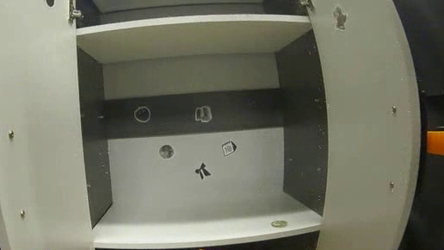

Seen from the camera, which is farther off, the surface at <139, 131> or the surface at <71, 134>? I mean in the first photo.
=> the surface at <139, 131>
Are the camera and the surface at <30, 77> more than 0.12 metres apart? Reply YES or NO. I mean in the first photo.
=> YES
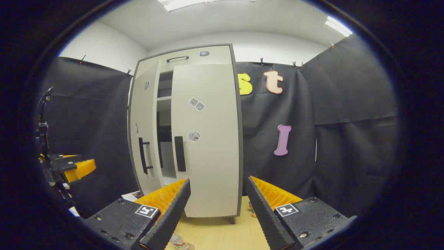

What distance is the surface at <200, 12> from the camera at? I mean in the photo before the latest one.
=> 0.697 metres
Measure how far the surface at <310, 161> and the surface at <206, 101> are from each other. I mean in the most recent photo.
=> 1.174 metres
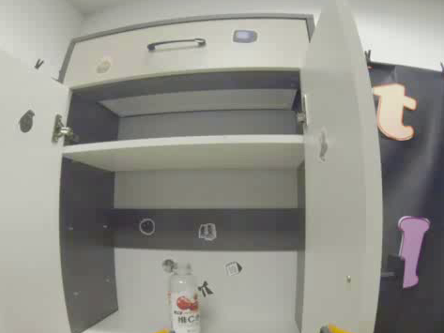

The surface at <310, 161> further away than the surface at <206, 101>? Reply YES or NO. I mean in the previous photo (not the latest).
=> YES
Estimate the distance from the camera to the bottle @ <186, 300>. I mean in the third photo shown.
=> 0.575 metres
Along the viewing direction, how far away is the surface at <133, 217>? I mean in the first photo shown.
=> 0.556 metres
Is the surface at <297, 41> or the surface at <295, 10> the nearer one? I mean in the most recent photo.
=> the surface at <297, 41>
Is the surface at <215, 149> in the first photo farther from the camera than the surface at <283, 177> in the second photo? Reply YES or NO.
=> NO
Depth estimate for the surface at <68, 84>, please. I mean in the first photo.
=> 0.371 metres
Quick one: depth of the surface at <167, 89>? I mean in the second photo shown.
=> 0.773 metres
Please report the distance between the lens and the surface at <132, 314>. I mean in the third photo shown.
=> 0.663 metres
